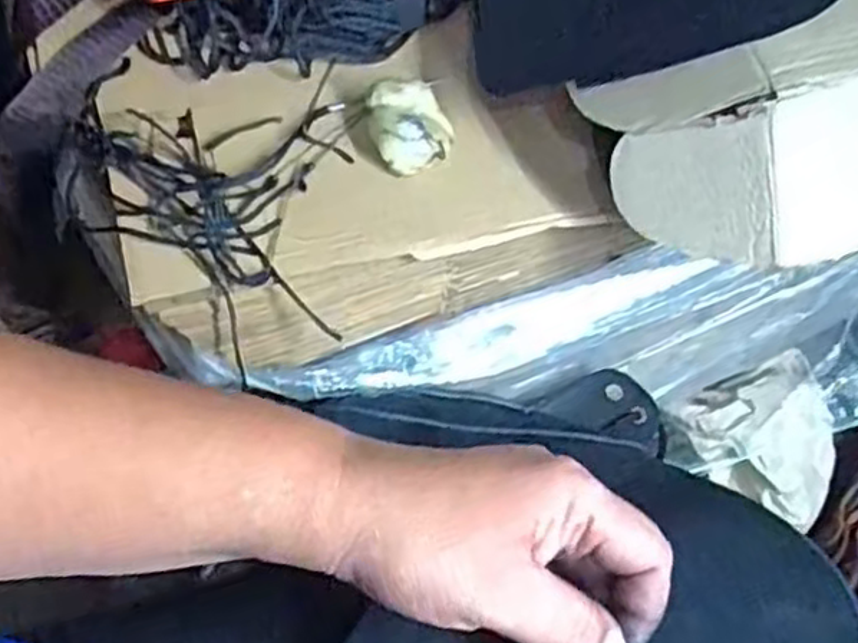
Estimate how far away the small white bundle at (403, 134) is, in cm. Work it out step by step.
Edge pixels: (409, 81), (409, 177)
True size: about 4.3 cm
Apparent size = 177 - 81 = 96 px
Focal length: about 890 px
Distance from the camera = focal length * true size / apparent size = 890 * 4.3 / 96 = 39.9 cm
